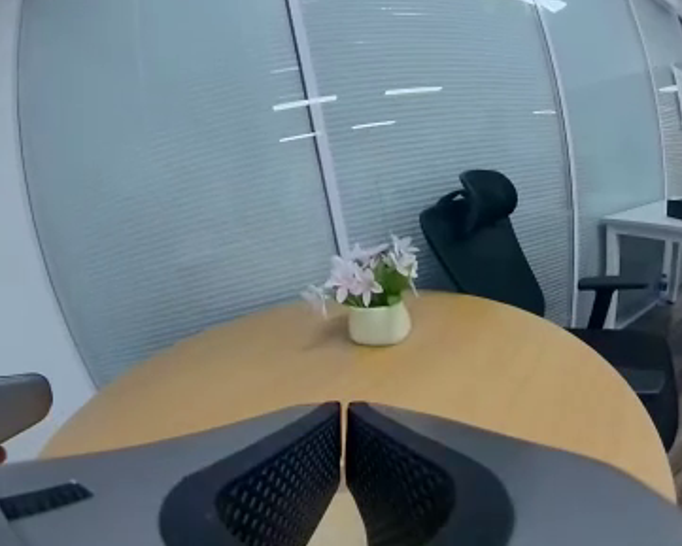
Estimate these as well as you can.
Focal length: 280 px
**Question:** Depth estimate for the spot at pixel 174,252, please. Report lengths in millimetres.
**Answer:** 847

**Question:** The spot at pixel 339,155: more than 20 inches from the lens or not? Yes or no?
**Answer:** Yes

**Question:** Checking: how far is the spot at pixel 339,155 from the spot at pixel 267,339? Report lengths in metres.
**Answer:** 0.586

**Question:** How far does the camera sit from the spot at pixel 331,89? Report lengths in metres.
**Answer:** 0.805

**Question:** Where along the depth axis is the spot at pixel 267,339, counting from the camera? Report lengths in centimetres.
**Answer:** 67.5

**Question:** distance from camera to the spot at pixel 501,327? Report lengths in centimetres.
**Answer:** 49.2

